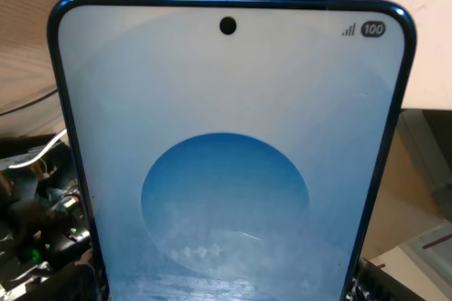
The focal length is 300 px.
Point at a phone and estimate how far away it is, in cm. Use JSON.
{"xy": [232, 96], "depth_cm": 6.7}
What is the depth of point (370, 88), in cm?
6.5
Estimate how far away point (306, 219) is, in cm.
8.1
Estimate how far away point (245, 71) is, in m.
0.065
